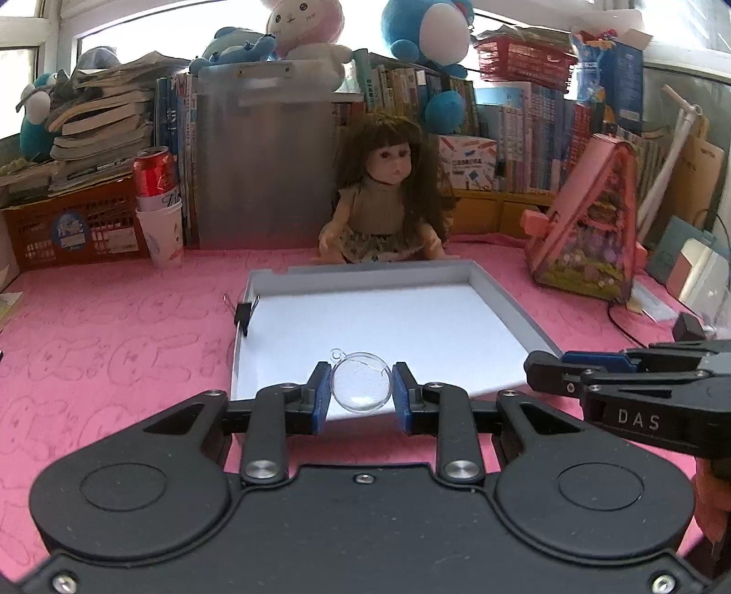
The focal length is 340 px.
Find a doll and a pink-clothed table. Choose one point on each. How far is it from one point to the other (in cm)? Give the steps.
Doll: pixel (384, 201), depth ≈ 48.6 cm
Pink-clothed table: pixel (114, 329), depth ≈ 32.7 cm
Offset in the image plane ≈ 37.4 cm
Depth offset = 48.6 − 32.7 = 15.9 cm
Total distance = √(offset in the image plane² + depth offset²) = √(37.4² + 15.9²) = 40.6 cm
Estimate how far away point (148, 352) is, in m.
0.304
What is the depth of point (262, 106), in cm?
46.8
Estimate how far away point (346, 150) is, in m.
0.455
